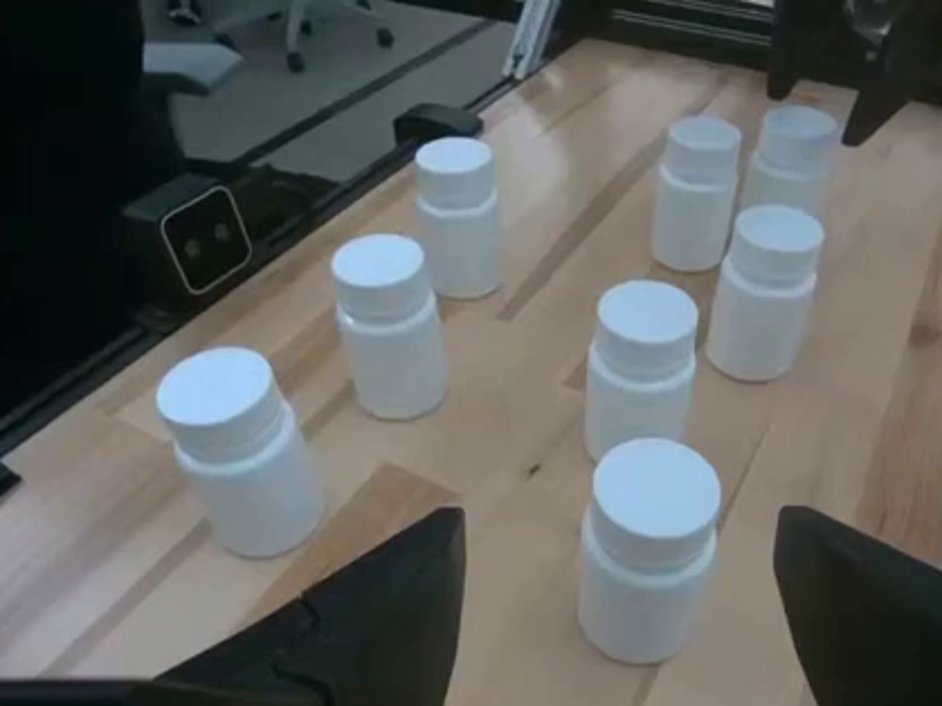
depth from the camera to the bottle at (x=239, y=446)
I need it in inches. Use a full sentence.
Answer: The camera sees the bottle at (x=239, y=446) at a depth of 9.0 in.
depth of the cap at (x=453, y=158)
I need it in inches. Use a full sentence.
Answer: The camera sees the cap at (x=453, y=158) at a depth of 13.2 in.
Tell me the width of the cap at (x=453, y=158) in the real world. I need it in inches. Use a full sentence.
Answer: The real-world width of the cap at (x=453, y=158) is close to 1.4 in.
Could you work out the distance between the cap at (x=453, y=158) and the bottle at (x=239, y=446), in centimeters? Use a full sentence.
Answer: The bottle at (x=239, y=446) lies at a distance from the cap at (x=453, y=158) of about 17.5 cm.
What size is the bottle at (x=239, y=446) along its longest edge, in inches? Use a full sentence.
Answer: The longest measurement of the bottle at (x=239, y=446) is around 3.0 in.
